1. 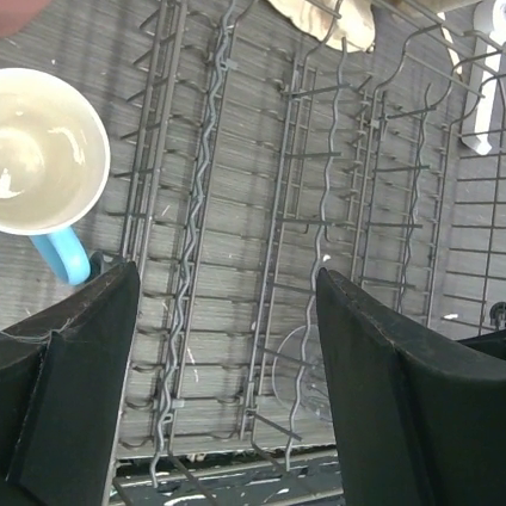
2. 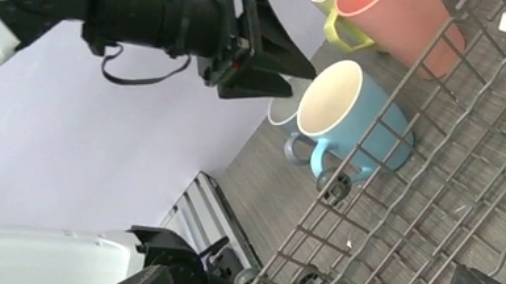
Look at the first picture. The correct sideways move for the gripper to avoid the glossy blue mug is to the right.
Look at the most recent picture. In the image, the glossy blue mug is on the right.
